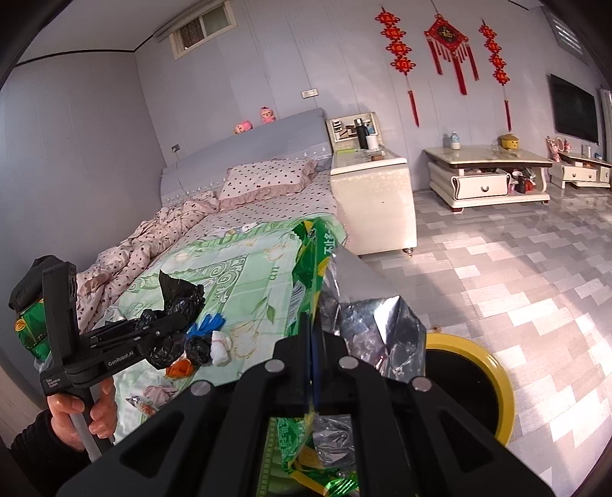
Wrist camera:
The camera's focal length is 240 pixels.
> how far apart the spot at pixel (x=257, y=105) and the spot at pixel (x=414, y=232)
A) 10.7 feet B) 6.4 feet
B
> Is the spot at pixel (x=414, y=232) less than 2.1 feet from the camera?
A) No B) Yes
A
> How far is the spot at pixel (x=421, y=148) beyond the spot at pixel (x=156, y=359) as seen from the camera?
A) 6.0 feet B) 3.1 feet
A
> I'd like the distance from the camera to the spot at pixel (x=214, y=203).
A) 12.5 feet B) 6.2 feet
B
